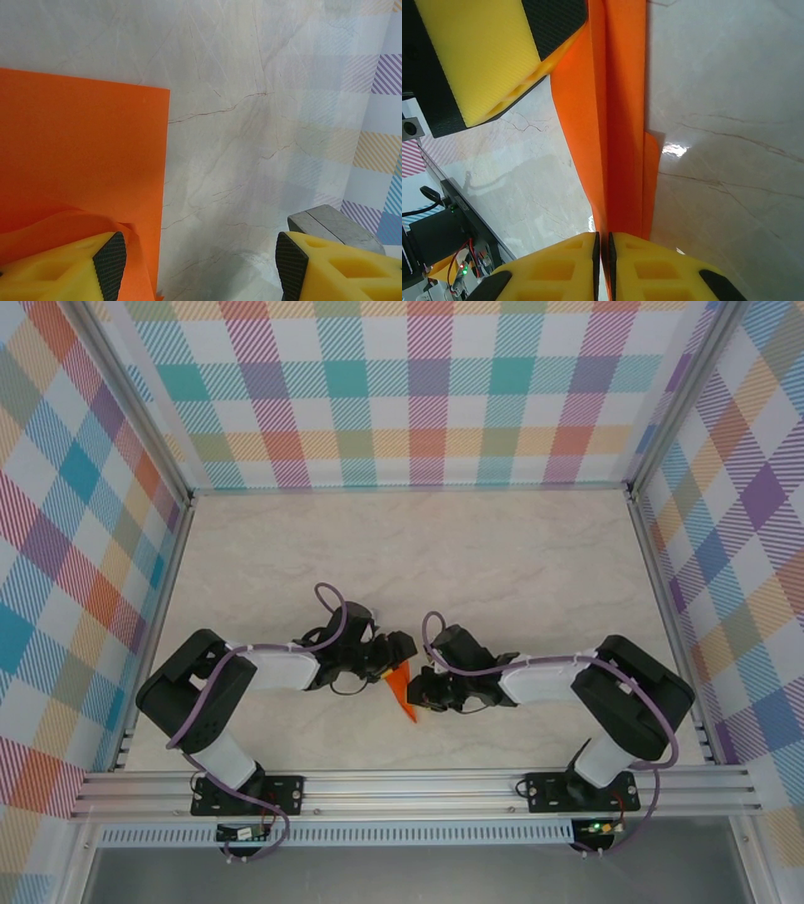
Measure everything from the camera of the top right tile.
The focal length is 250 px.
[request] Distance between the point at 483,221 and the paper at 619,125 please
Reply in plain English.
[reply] It comes to 0.289 m.
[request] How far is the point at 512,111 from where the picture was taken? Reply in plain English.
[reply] Roughly 0.149 m from the viewpoint.
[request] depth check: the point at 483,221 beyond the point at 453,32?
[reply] Yep.
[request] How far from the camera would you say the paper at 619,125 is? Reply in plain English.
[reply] 0.084 m.
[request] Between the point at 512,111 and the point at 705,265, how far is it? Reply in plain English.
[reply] My estimate is 0.129 m.
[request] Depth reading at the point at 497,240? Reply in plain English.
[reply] 0.287 m from the camera.
